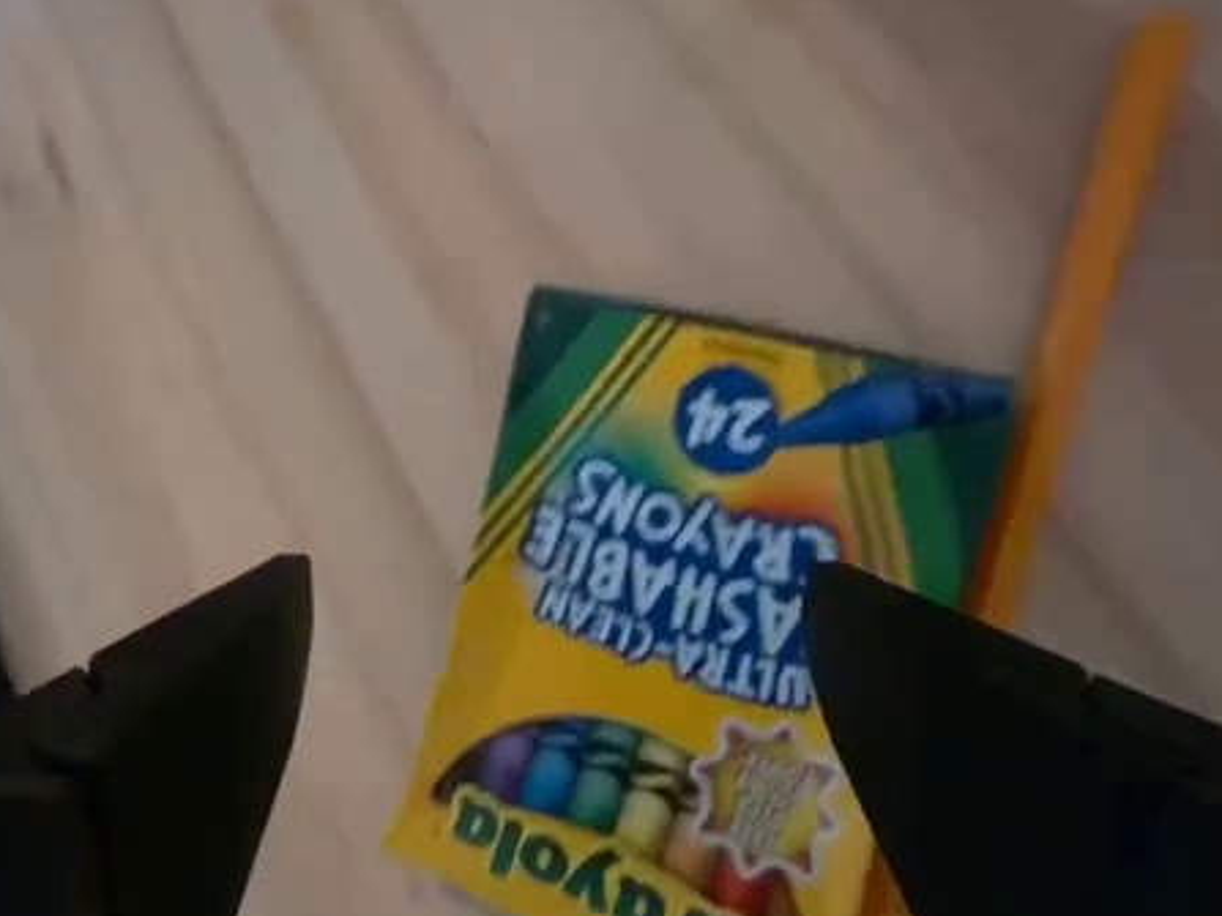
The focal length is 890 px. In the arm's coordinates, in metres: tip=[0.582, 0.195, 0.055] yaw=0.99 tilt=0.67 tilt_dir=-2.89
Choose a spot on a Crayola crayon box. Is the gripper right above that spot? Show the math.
Crayola crayon box: pixel (712, 630)
Where the gripper would land: (627, 598)
Offset right in the picture ~ 0.011 m
Offset up in the picture ~ -0.005 m
Picture right, in the arm's axes = (cos(yaw), sin(yaw)) = (cos(0.99), sin(0.99)) = (0.549, 0.836)
Picture up, in the arm's axes = (-sin(yaw), cos(yaw)) = (-0.836, 0.549)
Move = offset right * picture right + offset up * picture up = 0.011 * (0.549, 0.836) + (-0.005) * (-0.836, 0.549) = (0.010, 0.006) m
New position = tip + move = (0.582, 0.195) + (0.010, 0.006) = (0.592, 0.201) m
Distance to move = sqrt(0.010**2 + 0.006**2) = 0.012 m
Lined up (within 0.02 m)? 0.012 < 0.02, so yes
